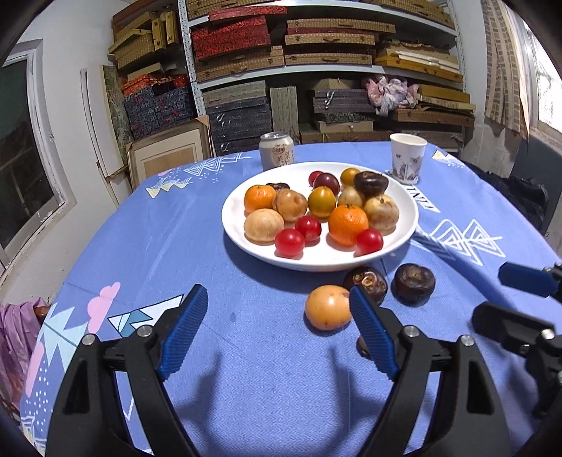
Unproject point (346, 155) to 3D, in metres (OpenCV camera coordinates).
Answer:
(0.163, -0.180, 0.475)

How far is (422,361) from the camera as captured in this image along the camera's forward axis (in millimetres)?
52

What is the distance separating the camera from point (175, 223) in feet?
1.108

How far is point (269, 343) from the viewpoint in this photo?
0.164 meters

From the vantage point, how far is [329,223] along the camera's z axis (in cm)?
23.0

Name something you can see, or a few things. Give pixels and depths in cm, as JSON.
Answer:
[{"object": "paper cup", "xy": [407, 158], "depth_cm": 31.6}, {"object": "drink can", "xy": [276, 150], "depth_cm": 36.3}, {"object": "white plate", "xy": [407, 230], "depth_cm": 20.3}, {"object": "yellow fruit", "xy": [327, 307], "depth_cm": 15.6}]

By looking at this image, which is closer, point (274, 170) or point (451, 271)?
point (451, 271)

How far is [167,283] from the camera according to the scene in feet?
0.764

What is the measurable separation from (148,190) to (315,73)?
1.205 m

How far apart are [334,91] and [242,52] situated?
596 millimetres

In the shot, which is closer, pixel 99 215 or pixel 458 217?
pixel 458 217

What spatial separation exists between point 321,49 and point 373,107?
482 mm

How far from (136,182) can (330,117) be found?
1368mm

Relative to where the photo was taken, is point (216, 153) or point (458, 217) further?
point (216, 153)

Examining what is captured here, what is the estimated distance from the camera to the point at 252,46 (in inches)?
33.21

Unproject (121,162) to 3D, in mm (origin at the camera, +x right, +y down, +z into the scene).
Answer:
(-1117, -493, 1198)

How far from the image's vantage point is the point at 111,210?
1.136 metres

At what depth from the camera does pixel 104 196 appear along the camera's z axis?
1068 mm
